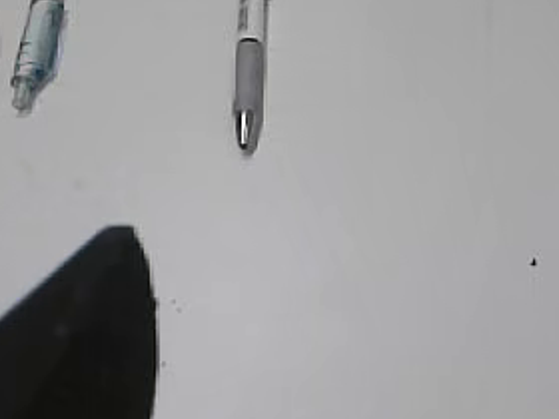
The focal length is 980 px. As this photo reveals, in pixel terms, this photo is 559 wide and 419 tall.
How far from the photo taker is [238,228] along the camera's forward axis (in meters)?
0.387

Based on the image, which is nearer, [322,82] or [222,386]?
[222,386]

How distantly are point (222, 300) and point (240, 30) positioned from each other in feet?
0.425

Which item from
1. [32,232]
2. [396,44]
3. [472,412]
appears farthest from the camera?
[396,44]

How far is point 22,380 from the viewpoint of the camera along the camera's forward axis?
0.291 feet

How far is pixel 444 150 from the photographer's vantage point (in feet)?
1.303

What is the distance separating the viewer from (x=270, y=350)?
0.360 meters

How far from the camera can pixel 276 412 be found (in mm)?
349

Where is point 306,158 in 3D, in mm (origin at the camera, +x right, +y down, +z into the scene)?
(11, -21, 402)

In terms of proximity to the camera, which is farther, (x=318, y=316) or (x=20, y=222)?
(x=20, y=222)

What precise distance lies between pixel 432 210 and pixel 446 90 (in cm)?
6.1

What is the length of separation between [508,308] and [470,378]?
0.100ft

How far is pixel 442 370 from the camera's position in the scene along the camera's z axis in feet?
1.148

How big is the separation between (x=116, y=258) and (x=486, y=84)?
32.6cm

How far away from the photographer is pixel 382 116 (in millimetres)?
409

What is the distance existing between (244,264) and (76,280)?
0.274 m

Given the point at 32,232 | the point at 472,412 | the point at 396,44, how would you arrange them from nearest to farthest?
the point at 472,412 < the point at 32,232 < the point at 396,44

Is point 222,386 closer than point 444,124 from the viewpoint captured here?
Yes

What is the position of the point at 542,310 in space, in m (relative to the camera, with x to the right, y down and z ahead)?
(0.096, 0.037, 0.357)

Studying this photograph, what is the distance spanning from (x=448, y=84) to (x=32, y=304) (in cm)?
33.4

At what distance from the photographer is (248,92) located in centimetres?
41.6

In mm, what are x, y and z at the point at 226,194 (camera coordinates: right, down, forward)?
(-21, -6, 396)

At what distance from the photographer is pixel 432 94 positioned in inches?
16.26
